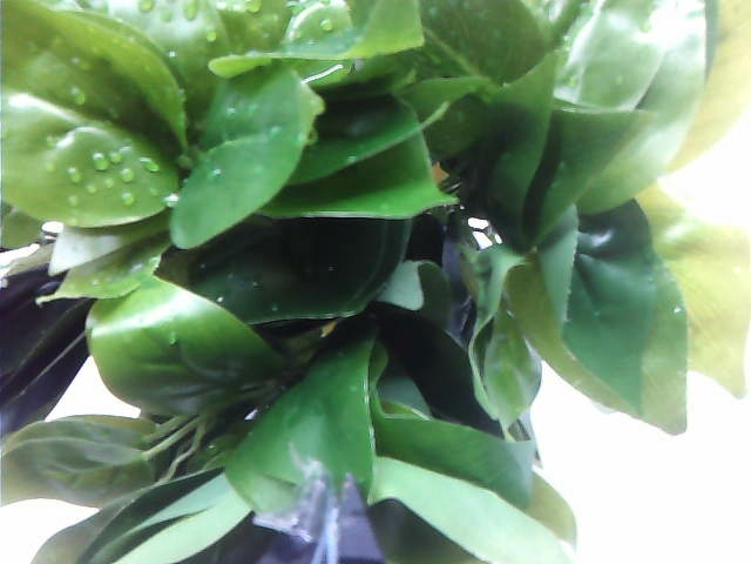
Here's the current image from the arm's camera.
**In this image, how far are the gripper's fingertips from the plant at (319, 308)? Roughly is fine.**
0.05 m

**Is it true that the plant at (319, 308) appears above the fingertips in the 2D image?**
yes

